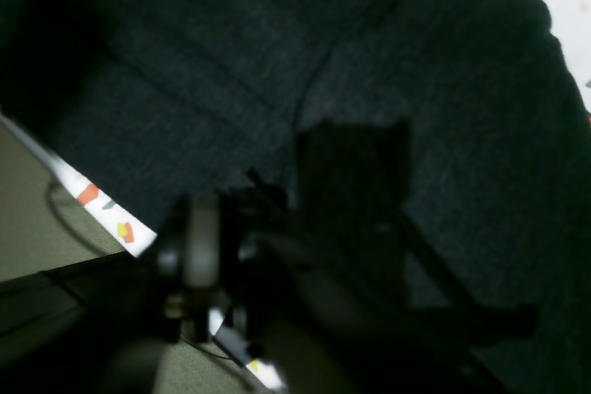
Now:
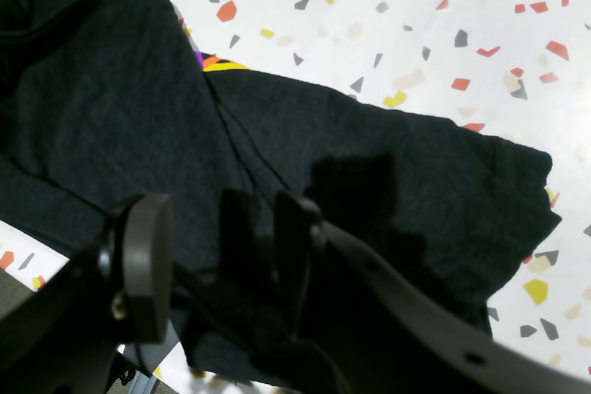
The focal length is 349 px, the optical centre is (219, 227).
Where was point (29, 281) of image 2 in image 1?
[113, 226]
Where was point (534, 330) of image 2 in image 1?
out of view
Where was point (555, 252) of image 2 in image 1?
out of view
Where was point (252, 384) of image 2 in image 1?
out of view
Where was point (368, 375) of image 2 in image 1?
on the gripper
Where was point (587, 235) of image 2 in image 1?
out of view
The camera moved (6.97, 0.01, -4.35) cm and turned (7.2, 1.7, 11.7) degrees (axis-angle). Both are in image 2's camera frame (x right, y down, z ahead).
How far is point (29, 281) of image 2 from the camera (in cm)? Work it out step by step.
Same point in image 1: (113, 226)
Lens distortion: small
Without the rotation = (113, 226) rotated by (-7.2, -1.7, -11.7) degrees = (107, 293)
Disparity in x = 107 − 29 = 78 px
Pixels from centre = 107 − 219 = -112 px
Depth = (focal length × move right − pixels from centre × move ahead) / disparity = (349 × 6.97 − (-112) × (-4.35)) / 78 = (2432.53 − 487.2) / 78 = 1945.33 / 78 = 24.9 cm
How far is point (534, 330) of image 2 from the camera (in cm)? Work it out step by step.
Same point in image 1: out of view, so can't triangulate
Depth by eye ≈ 19.7 cm
